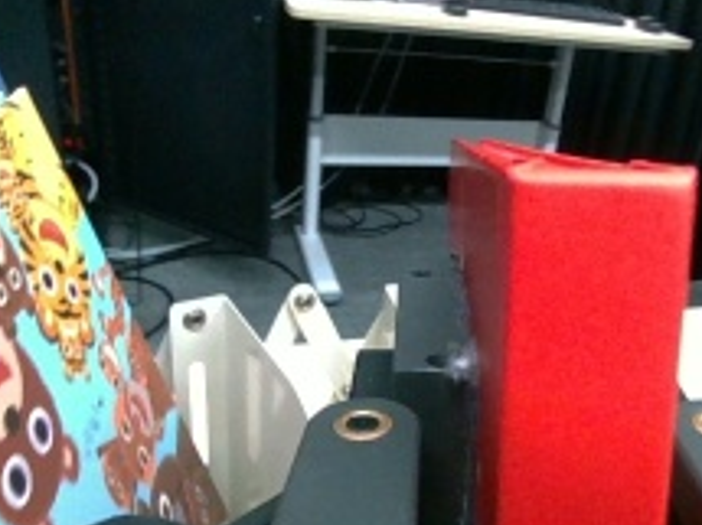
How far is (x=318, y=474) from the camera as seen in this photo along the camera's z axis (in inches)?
2.57

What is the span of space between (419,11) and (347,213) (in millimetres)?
943

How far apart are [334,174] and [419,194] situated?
13.89 inches

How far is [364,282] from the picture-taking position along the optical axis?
2100 millimetres

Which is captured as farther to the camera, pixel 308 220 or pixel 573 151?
pixel 573 151

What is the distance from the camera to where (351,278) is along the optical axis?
83.06 inches

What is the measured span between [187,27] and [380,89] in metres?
0.830

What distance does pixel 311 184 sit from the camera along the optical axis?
2.185 m

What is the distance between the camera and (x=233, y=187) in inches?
70.71

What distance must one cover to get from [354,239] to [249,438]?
202.9 cm

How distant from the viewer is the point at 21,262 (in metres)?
0.202

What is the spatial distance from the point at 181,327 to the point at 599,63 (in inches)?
101.52

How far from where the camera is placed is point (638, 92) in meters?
2.620

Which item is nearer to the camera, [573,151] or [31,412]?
[31,412]

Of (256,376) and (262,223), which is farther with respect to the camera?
(262,223)

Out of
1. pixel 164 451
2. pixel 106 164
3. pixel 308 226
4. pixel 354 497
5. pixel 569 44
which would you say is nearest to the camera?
pixel 354 497

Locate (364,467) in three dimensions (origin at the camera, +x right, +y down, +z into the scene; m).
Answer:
(0.001, 0.019, 0.066)

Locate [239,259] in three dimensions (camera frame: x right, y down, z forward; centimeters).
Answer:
(-32.1, -0.9, 216.4)

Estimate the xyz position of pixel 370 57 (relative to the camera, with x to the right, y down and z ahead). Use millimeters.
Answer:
(70, -672, 2328)

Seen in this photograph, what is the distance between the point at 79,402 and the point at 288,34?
210.1 centimetres

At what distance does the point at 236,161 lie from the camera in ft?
5.767

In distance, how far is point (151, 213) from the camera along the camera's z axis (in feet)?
6.556

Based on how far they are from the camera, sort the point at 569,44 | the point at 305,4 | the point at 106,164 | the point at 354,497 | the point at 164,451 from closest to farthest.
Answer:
the point at 354,497, the point at 164,451, the point at 305,4, the point at 569,44, the point at 106,164
